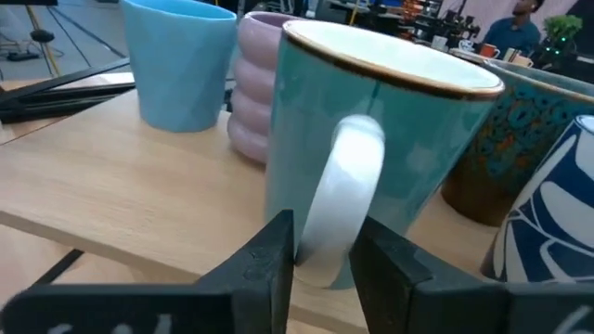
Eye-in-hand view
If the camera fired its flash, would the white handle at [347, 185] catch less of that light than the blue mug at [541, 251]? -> no
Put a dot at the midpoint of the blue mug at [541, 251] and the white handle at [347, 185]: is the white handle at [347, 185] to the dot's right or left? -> left
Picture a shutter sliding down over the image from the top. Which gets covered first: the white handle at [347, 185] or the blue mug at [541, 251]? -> the white handle
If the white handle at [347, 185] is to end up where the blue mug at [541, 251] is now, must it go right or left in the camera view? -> right
